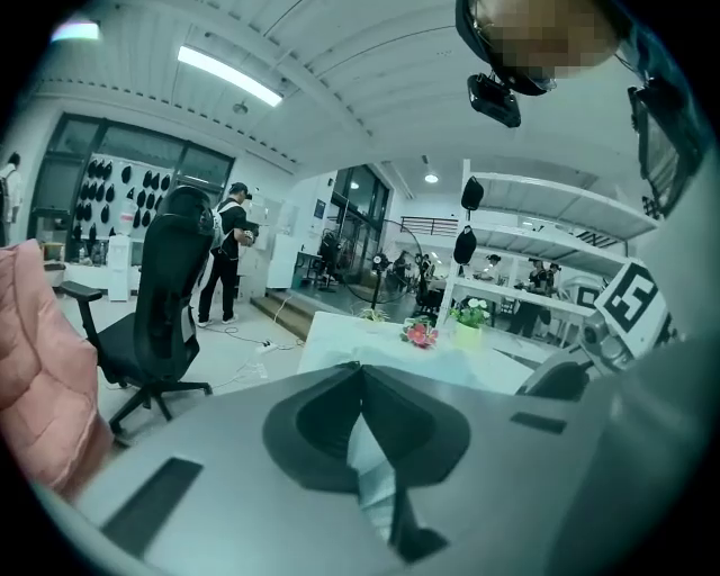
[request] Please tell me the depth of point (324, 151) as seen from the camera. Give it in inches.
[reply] about 99.8 in
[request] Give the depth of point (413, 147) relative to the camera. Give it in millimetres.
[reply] about 1837 mm
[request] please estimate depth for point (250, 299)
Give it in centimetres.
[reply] about 258.1 cm
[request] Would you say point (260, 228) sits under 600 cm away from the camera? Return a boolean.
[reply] true
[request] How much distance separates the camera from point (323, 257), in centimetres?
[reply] about 426.3 cm
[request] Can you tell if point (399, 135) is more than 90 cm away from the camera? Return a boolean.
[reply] true
